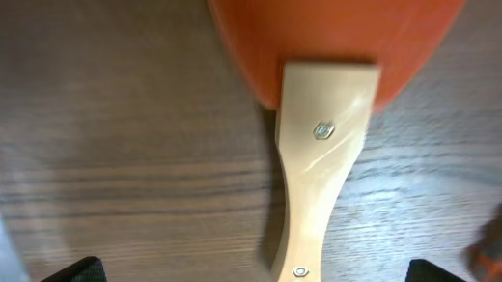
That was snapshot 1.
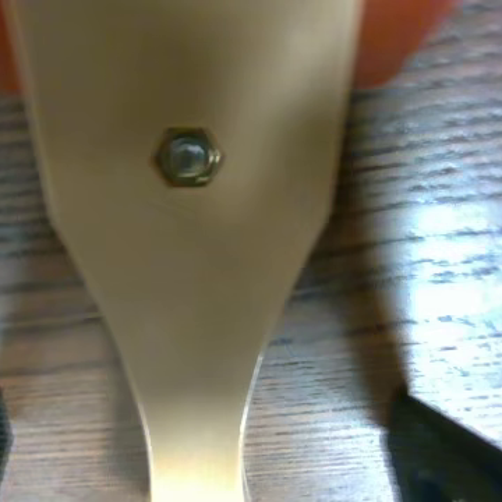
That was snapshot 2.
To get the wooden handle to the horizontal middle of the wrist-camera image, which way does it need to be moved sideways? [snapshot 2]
Right.
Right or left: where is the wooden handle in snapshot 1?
Right.
